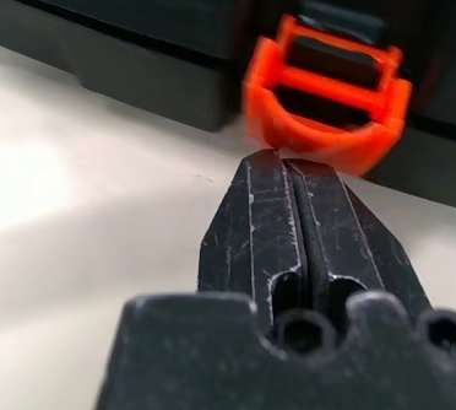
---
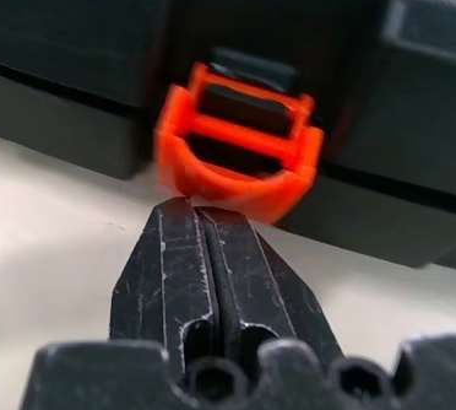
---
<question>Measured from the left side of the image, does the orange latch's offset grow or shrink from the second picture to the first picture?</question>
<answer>grow</answer>
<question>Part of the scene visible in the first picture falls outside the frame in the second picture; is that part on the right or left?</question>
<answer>left</answer>
